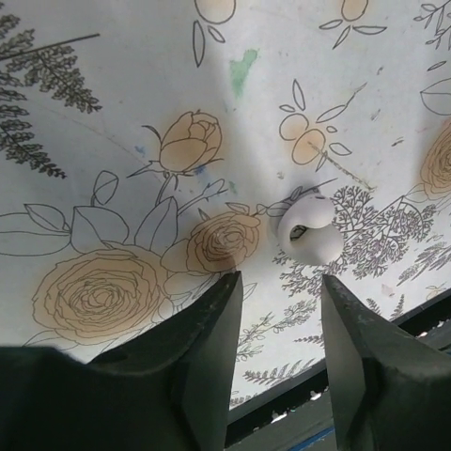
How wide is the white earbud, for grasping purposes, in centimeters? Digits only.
2.0

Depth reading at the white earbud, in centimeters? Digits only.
14.9

